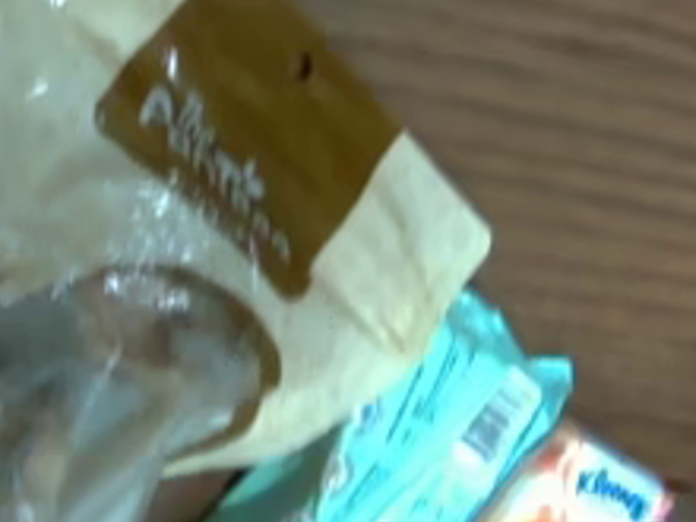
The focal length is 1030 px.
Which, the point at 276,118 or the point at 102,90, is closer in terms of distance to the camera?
the point at 102,90

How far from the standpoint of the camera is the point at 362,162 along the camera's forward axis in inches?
10.88

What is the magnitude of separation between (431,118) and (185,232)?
0.088m

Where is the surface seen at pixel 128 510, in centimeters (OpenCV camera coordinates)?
(-5.7, 6.4, 26.2)

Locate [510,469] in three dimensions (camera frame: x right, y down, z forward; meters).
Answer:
(0.045, 0.061, 0.323)

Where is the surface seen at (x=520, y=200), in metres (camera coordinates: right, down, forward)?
(0.048, -0.018, 0.316)

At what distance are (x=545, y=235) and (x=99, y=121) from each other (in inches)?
5.85

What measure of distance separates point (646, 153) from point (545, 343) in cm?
6.4

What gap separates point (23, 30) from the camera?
0.226 meters

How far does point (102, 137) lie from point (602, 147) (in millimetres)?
157

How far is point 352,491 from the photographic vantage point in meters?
0.294

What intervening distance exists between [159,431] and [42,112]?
0.086m

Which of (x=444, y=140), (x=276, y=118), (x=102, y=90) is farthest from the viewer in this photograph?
(x=444, y=140)

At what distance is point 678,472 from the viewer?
38.0 cm

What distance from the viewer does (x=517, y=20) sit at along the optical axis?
0.296 m

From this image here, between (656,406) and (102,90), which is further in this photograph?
(656,406)

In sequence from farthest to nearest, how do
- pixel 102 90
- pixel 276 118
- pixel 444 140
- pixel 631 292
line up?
pixel 631 292, pixel 444 140, pixel 276 118, pixel 102 90

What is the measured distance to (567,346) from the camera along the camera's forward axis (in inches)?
13.46

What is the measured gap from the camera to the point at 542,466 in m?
0.324

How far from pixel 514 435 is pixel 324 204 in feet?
0.331

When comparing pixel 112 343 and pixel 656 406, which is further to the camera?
pixel 656 406

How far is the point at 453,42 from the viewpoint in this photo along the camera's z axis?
290 millimetres

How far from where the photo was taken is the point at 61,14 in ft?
0.749
